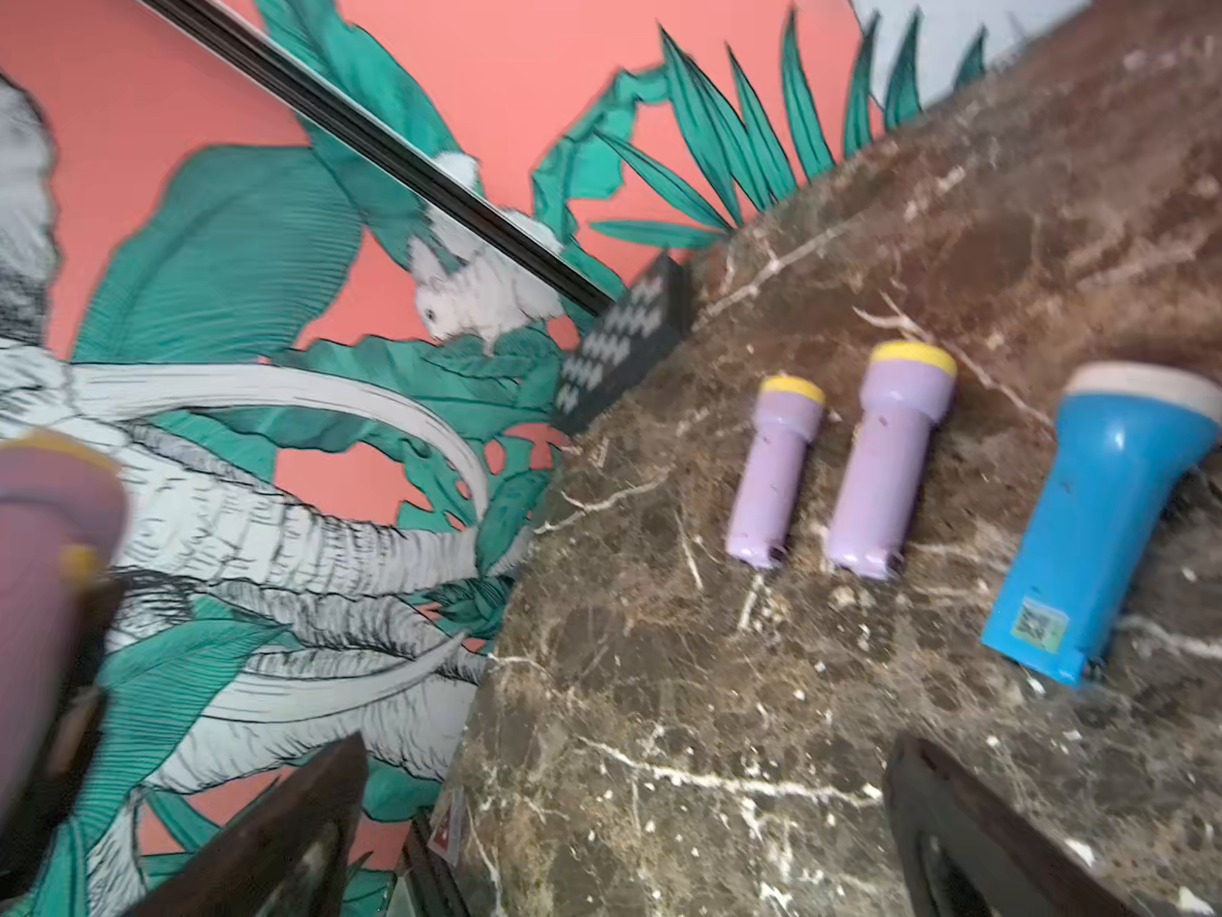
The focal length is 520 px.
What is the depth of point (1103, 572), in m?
0.20
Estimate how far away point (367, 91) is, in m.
0.64
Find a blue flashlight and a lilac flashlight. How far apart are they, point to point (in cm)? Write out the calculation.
Blue flashlight: at (1139, 423), depth ≈ 19.5 cm
Lilac flashlight: at (912, 371), depth ≈ 28.5 cm
Difference across the image ≈ 4.8 cm
Depth difference = 28.5 - 19.5 = 9.0 cm
Total distance = √(difference across the image² + depth difference²) = √(4.8² + 9.0²) = 10.2 cm
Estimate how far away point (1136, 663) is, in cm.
20.1
